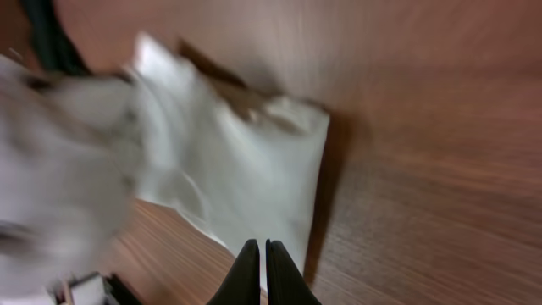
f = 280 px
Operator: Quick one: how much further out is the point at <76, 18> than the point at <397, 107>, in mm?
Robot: 272
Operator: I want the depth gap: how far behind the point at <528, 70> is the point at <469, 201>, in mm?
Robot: 22
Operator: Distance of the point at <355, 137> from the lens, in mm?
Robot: 167
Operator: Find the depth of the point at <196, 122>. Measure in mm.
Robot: 247
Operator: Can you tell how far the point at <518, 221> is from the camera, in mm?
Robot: 124
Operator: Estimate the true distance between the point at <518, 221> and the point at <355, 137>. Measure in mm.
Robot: 85
